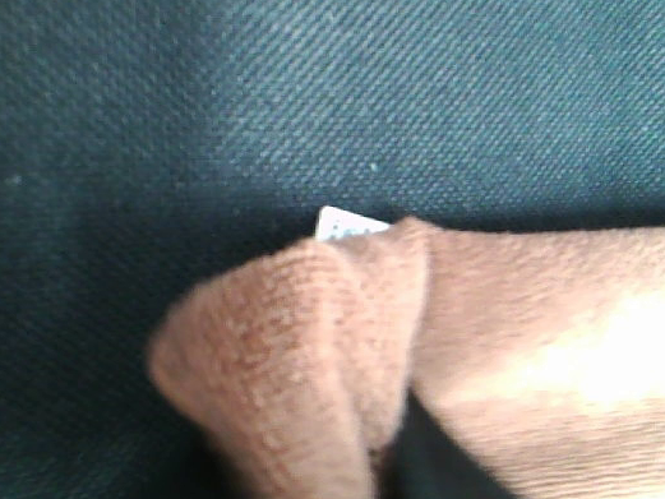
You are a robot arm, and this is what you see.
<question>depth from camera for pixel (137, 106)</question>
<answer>~11.1cm</answer>
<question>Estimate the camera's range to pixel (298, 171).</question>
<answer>~12.6cm</answer>
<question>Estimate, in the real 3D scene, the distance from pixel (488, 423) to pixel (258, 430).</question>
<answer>~6.3cm</answer>
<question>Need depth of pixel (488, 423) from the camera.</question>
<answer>~13.0cm</answer>
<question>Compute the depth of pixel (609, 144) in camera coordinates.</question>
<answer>~16.3cm</answer>
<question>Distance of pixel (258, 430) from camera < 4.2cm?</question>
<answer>no</answer>
